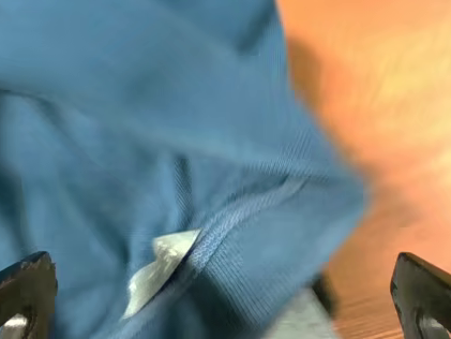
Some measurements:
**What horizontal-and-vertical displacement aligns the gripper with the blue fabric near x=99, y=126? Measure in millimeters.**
52 mm to the left and 17 mm up.

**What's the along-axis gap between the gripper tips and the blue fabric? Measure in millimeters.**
Roughly 62 mm.

